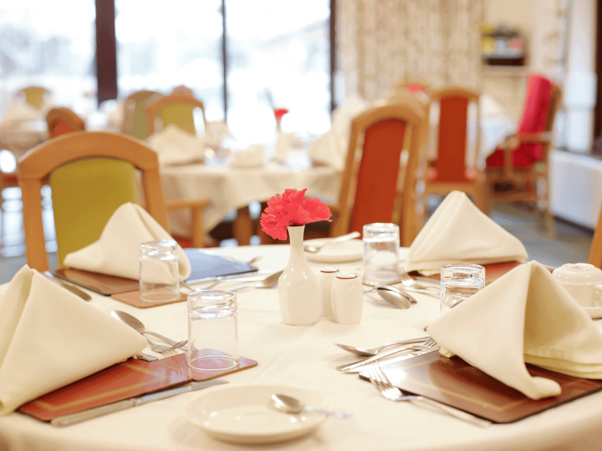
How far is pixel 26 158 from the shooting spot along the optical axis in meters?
1.63

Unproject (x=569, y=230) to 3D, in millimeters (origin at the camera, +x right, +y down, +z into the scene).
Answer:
(2192, 41, 5148)

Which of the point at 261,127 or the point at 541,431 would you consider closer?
the point at 541,431

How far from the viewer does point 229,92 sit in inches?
295

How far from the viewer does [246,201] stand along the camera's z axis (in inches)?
112

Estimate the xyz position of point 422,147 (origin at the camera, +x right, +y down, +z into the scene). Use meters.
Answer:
(0.78, -0.50, 4.05)

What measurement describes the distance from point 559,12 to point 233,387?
632 cm

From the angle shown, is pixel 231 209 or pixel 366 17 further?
pixel 366 17

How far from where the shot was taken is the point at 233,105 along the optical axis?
7.54m

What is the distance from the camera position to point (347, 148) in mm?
2519

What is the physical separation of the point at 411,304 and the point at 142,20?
6.89m

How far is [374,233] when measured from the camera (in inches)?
50.6

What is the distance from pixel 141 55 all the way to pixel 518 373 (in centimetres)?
723

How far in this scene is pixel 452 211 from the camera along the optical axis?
1.33 metres

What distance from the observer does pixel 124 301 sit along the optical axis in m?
1.16

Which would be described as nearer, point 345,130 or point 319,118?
point 345,130

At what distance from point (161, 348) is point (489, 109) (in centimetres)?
515

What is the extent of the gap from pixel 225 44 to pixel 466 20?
2.76 m

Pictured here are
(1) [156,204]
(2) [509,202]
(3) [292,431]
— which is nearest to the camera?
(3) [292,431]

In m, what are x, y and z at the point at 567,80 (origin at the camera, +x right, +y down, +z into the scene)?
(2.43, -1.32, 5.76)

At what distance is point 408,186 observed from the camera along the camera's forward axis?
8.05ft

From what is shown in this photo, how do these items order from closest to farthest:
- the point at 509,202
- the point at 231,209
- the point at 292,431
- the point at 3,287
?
1. the point at 292,431
2. the point at 3,287
3. the point at 231,209
4. the point at 509,202

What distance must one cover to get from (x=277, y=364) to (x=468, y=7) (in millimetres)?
7123
